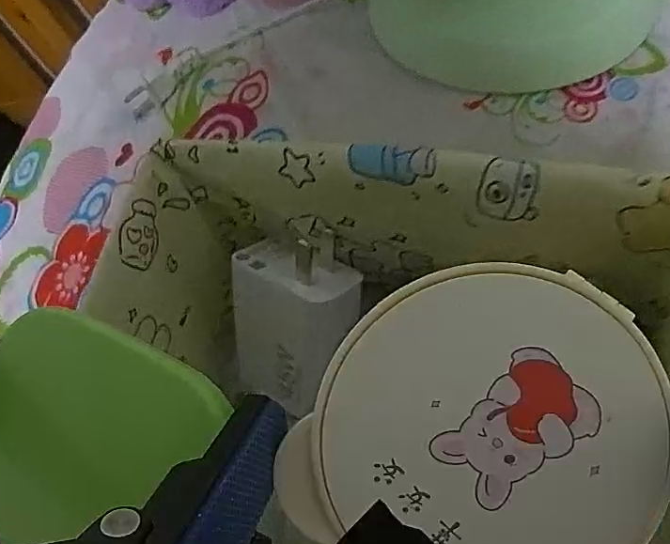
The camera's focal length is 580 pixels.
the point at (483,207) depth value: 0.162 m.
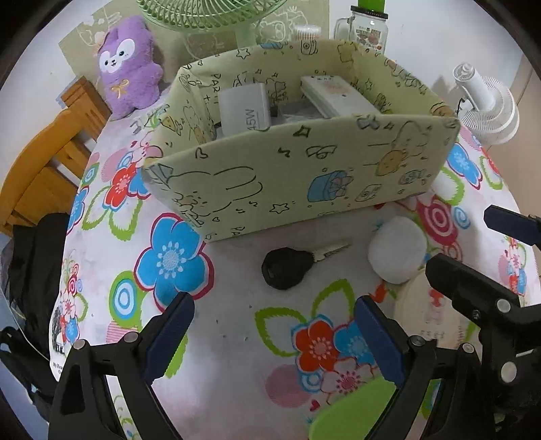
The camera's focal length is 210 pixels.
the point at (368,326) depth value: 0.090 m.
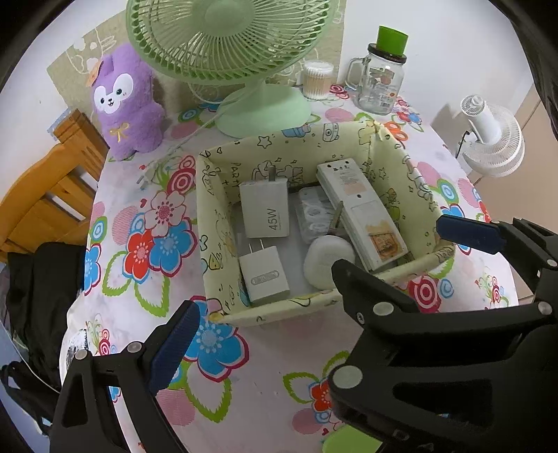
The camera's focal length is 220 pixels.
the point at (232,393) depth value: 0.185 m.
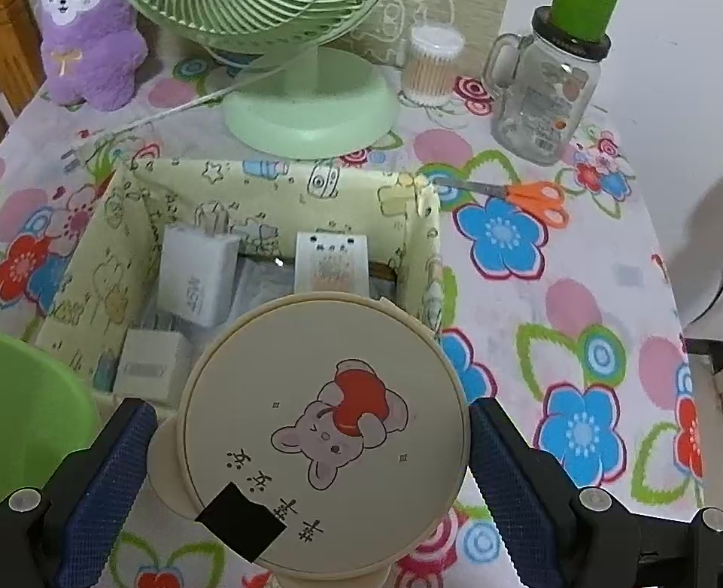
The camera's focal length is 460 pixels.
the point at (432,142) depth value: 0.424 m.
